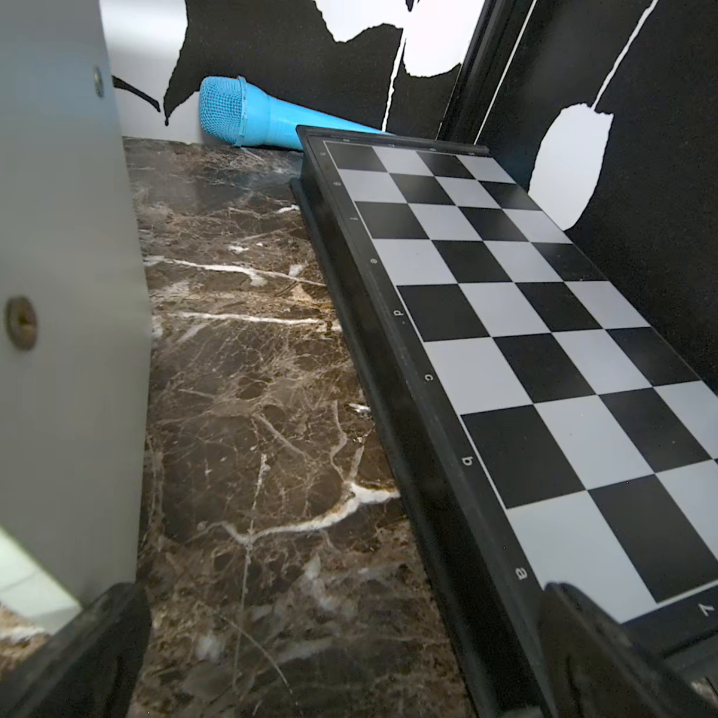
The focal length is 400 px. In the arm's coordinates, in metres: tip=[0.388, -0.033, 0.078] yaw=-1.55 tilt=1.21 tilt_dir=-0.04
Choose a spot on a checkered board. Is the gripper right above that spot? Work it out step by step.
Checkered board: pixel (639, 499)
Going straight down, the gripper lands at: (308, 655)
Gap right in the picture ≈ 0.129 m
Gap up in the picture ≈ 0.049 m
Picture right, in the arm's axes = (cos(yaw), sin(yaw)) = (cos(-1.55), sin(-1.55)) = (0.021, -1.000)
Picture up, in the arm's axes = (-sin(yaw), cos(yaw)) = (1.000, 0.021)
Move = gap right × picture right + gap up × picture up = 0.129 × (0.021, -1.000) + 0.049 × (1.000, 0.021) = (0.052, -0.128) m
Goal = tip + move = (0.388, -0.033) + (0.052, -0.128) = (0.440, -0.161) m
Distance to move = √(0.052² + (-0.128)²) = 0.138 m
Lined up (within 0.02 m)? 0.138 ≥ 0.02, so no
